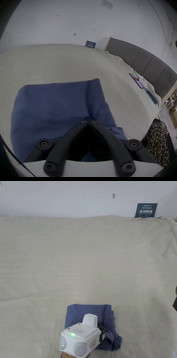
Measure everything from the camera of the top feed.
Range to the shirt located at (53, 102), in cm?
14.1 centimetres

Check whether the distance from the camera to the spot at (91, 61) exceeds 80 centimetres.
no

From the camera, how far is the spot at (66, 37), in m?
0.755 metres

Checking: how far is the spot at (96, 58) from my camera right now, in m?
0.474 metres

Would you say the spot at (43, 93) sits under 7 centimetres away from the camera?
no

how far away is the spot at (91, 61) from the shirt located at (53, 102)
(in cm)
34.8 centimetres

